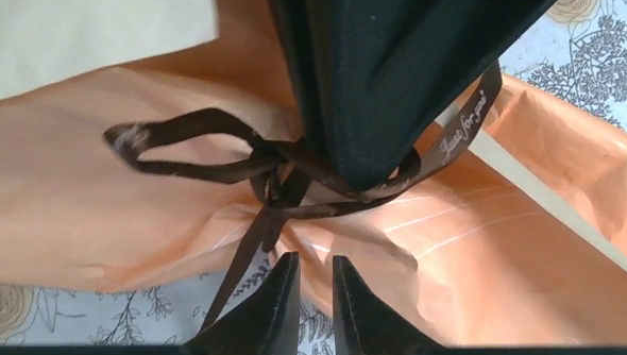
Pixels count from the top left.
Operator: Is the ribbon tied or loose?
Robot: Tied, with a loop
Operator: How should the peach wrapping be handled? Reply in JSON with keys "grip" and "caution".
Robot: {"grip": "light pinch on a loose edge", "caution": "avoid crushing or tearing it"}
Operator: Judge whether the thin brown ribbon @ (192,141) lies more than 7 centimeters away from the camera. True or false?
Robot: True
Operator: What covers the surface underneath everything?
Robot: A pale floral-patterned covering
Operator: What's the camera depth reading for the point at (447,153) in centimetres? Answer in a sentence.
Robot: I'd say 14.2 centimeters.
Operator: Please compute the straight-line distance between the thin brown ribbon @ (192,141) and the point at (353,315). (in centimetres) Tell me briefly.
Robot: Around 7.9 centimeters.
